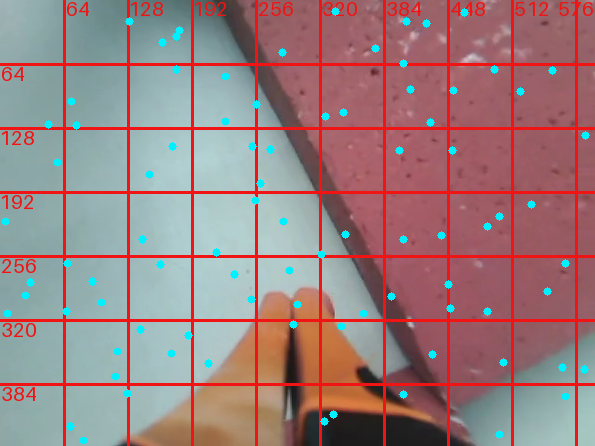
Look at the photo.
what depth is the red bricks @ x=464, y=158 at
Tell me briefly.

Looks like 13.3 cm.

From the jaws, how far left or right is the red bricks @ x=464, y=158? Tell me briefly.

4.9 cm right or so.

